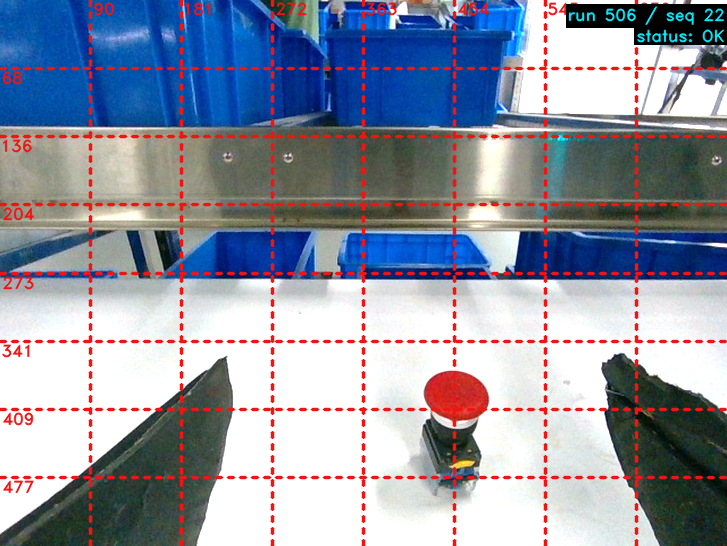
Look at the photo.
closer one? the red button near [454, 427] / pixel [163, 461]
Pixel [163, 461], by the look of it.
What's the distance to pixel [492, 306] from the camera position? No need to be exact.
Roughly 49 cm.
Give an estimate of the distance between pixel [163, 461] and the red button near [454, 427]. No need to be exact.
approx 21 cm
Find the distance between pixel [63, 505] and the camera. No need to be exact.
7 cm.
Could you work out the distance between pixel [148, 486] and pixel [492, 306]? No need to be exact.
Straight line: 45 cm.
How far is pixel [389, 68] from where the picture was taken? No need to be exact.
Around 86 cm.
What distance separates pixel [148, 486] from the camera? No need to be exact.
The depth is 7 cm.
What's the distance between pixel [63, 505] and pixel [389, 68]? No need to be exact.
The distance is about 91 cm.
